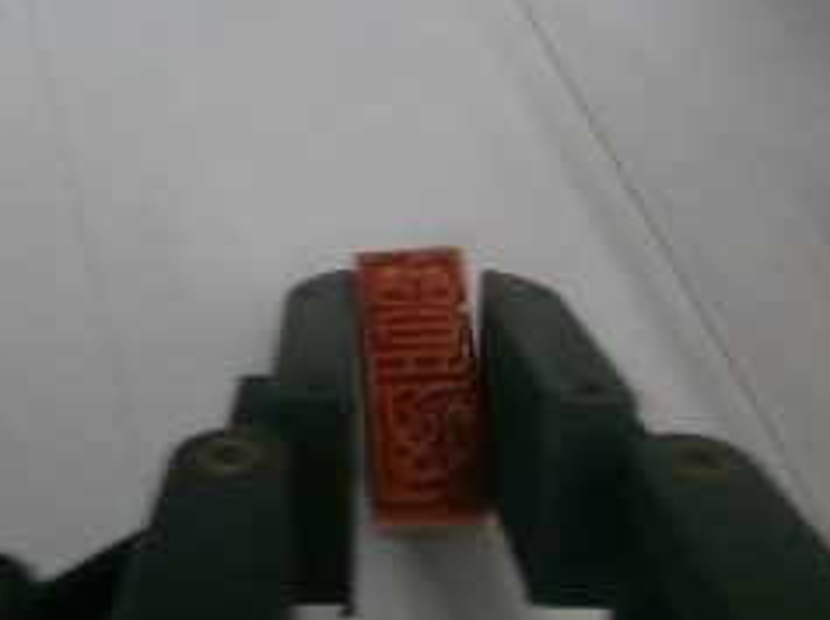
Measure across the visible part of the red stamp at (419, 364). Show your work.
Physical span ~ 3.4 cm
Edge pixels: (412, 249), (430, 522)
Span in the image = sqrt((430 - 412)**2 + (522 - 249)**2) = 274 px
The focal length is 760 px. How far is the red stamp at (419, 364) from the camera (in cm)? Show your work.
Depth = focal length * physical span / span in the image = 760 * 3.4 / 274 = 9.4 cm
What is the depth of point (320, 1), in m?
0.152
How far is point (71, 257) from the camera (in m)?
0.132
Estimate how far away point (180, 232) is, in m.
0.133
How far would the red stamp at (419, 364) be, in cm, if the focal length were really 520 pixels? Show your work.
Depth = focal length * physical span / span in the image = 520 * 3.4 / 274 = 6.5 cm
